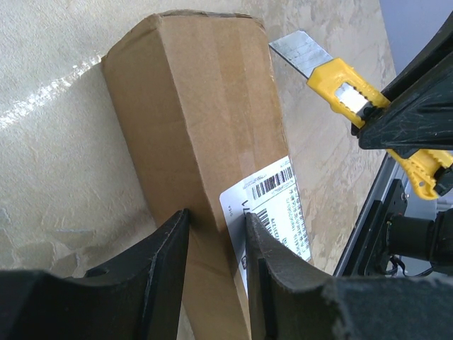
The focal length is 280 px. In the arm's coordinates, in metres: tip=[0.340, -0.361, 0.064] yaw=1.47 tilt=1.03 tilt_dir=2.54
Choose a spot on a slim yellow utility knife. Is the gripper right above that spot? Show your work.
Slim yellow utility knife: pixel (330, 77)
Going straight down, the gripper lands at: (215, 217)
Gap right in the image ≈ 0.058 m
Gap up in the image ≈ 0.080 m
Image right, in the arm's axes = (cos(yaw), sin(yaw)) = (cos(1.47), sin(1.47)) = (0.101, 0.995)
Image up, in the arm's axes = (-sin(yaw), cos(yaw)) = (-0.995, 0.101)
Move = gap right × image right + gap up × image up = 0.058 × (0.101, 0.995) + 0.080 × (-0.995, 0.101) = (-0.074, 0.066) m
New position = tip + move = (0.340, -0.361) + (-0.074, 0.066) = (0.266, -0.295) m
Distance to move = √((-0.074)² + 0.066²) = 0.099 m
Lined up (within 0.02 m)? 0.099 ≥ 0.02, so no
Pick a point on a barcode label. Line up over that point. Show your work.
Barcode label: pixel (280, 177)
Going straight down, the gripper lands at: (215, 217)
Gap right in the image ≈ 0.038 m
Gap up in the image ≈ 0.022 m
Image right, in the arm's axes = (cos(yaw), sin(yaw)) = (cos(1.47), sin(1.47)) = (0.101, 0.995)
Image up, in the arm's axes = (-sin(yaw), cos(yaw)) = (-0.995, 0.101)
Move = gap right × image right + gap up × image up = 0.038 × (0.101, 0.995) + 0.022 × (-0.995, 0.101) = (-0.018, 0.040) m
New position = tip + move = (0.340, -0.361) + (-0.018, 0.040) = (0.322, -0.321) m
Distance to move = √((-0.018)² + 0.040²) = 0.044 m
Lined up already (within 0.02 m)? 0.044 ≥ 0.02, so no
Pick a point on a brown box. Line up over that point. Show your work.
Brown box: pixel (189, 74)
Going straight down, the gripper lands at: (215, 217)
Gap right in the image ≈ -0.028 m
Gap up in the image ≈ 0.067 m
Image right, in the arm's axes = (cos(yaw), sin(yaw)) = (cos(1.47), sin(1.47)) = (0.101, 0.995)
Image up, in the arm's axes = (-sin(yaw), cos(yaw)) = (-0.995, 0.101)
Move = gap right × image right + gap up × image up = -0.028 × (0.101, 0.995) + 0.067 × (-0.995, 0.101) = (-0.069, -0.021) m
New position = tip + move = (0.340, -0.361) + (-0.069, -0.021) = (0.271, -0.382) m
Distance to move = √((-0.069)² + (-0.021)²) = 0.072 m
Lined up already (within 0.02 m)? 0.072 ≥ 0.02, so no
